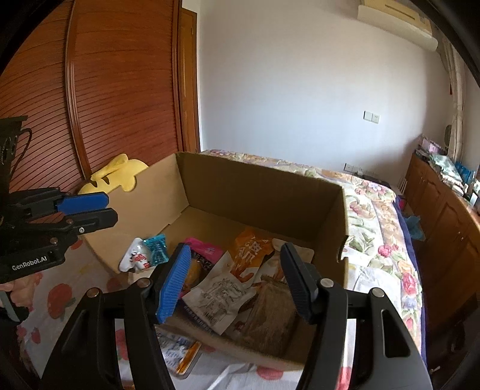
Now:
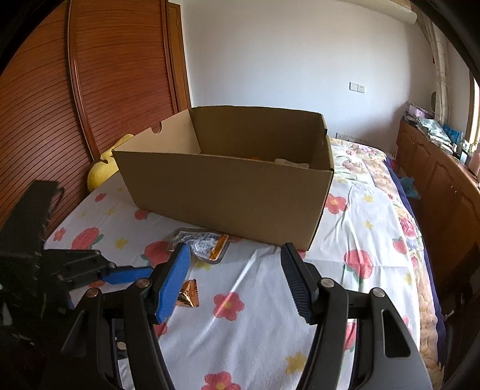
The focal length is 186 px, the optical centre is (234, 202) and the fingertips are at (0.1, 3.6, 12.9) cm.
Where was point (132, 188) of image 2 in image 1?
[101, 256]
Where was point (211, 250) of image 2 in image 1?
[180, 361]
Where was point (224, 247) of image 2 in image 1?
[194, 359]
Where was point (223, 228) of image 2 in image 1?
[196, 334]
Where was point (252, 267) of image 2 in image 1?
[222, 382]
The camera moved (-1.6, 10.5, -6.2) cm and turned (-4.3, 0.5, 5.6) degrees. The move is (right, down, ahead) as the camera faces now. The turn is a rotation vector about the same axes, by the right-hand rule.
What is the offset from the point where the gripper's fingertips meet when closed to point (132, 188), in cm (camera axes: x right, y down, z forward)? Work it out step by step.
Same point in image 1: (101, 256)
Lens distortion: too large to triangulate
Depth ≈ 25.7 cm
Right of the camera ≈ -15.9 cm
Down from the camera ≈ -2.2 cm
From the fingertips = (right, down, depth) - fingertips = (-15.9, -2.2, 25.7) - (0.1, 3.6, 12.9) = (-16.0, -5.8, 12.8) cm
Between the fingers? no
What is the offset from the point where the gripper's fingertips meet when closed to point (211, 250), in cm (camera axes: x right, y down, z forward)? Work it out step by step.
Same point in image 1: (180, 361)
Lens distortion: too large to triangulate
Depth ≈ 20.8 cm
Right of the camera = (x - centre x) · depth / focal length = (211 - 234) · 20.8 / 186 = -2.6 cm
Down from the camera = (y - centre y) · depth / focal length = (250 - 202) · 20.8 / 186 = 5.4 cm
From the fingertips = (right, down, depth) - fingertips = (-2.6, 5.4, 20.8) - (0.1, 3.6, 12.9) = (-2.7, 1.8, 7.9) cm
Between the fingers? no
